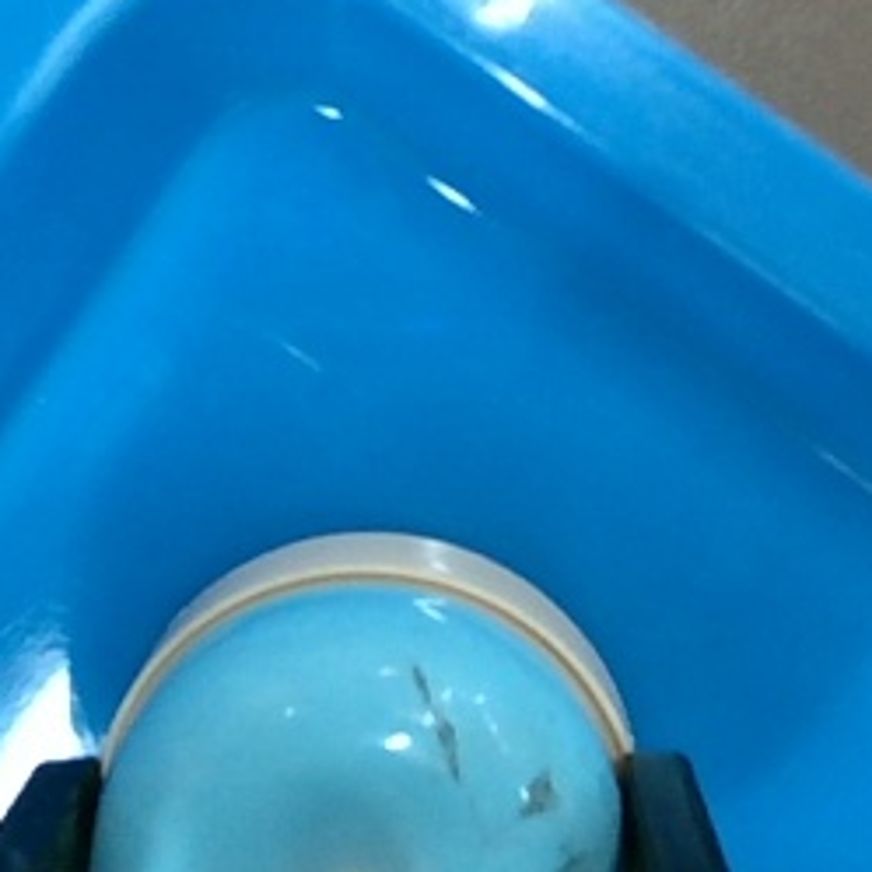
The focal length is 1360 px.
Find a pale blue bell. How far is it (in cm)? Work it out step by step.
Pixel: (372, 716)
Endpoints: (96, 836), (625, 847)
Span in the image = √((625 - 96)² + (847 - 836)²) = 529 px
True span ≈ 5.2 cm
Depth = focal length × true span / span in the image = 1360 × 5.2 / 529 = 13.4 cm
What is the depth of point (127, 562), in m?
0.172
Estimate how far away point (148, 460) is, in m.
0.171
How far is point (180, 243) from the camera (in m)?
0.170
